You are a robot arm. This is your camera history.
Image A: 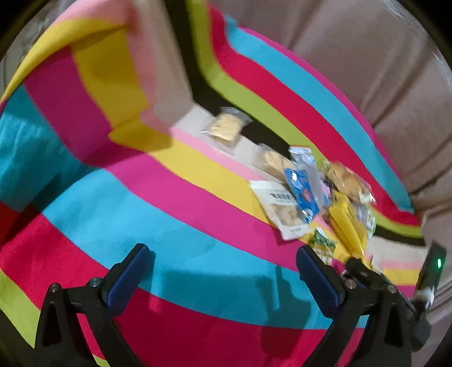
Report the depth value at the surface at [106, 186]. About 12.1 cm
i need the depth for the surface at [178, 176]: About 16.5 cm
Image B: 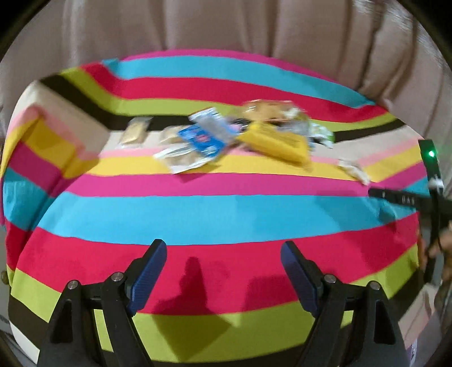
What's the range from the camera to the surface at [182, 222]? About 17.6 cm
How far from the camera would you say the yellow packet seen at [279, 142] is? About 25.4 cm
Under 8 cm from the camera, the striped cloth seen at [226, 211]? Nope
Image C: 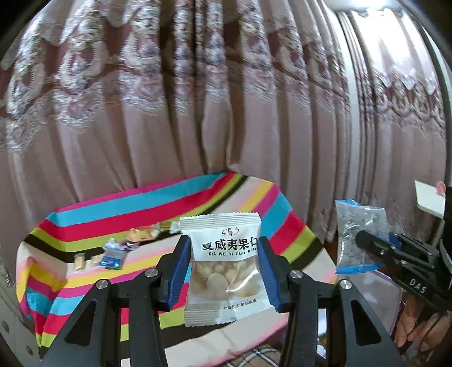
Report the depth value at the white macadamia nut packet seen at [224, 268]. About 11.7 cm
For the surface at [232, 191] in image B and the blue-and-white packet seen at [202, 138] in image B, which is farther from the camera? The blue-and-white packet seen at [202, 138] in image B
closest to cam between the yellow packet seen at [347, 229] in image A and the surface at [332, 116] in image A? The yellow packet seen at [347, 229] in image A
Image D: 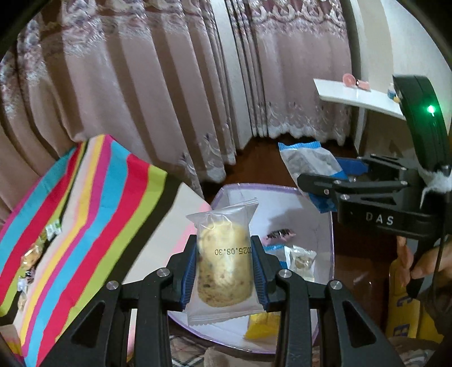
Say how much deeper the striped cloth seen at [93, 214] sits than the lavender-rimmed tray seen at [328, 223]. About 8.0 cm
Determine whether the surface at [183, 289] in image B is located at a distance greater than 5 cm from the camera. Yep
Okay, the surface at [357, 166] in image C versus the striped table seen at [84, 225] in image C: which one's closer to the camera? The striped table seen at [84, 225] in image C
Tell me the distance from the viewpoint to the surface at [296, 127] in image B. About 32.7 cm
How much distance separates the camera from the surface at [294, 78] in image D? About 111.7 cm
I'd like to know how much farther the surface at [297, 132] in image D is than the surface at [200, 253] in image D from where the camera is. About 136.2 cm
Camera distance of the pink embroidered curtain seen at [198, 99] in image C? About 60.8 cm
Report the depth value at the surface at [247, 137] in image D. About 156.5 cm
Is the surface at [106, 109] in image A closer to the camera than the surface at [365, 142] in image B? Yep
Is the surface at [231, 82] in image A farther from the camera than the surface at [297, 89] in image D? Nope
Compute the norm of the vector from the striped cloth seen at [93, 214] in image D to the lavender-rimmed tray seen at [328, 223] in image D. About 57.1 cm
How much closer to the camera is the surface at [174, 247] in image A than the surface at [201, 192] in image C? 62.2 cm
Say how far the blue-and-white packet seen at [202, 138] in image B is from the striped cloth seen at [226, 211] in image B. About 12.7 cm
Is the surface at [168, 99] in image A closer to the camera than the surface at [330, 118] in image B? Yep
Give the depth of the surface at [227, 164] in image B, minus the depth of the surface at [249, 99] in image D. -116.9 cm
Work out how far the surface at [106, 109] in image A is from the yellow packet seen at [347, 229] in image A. About 33.9 cm
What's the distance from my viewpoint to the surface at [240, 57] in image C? About 56.9 cm
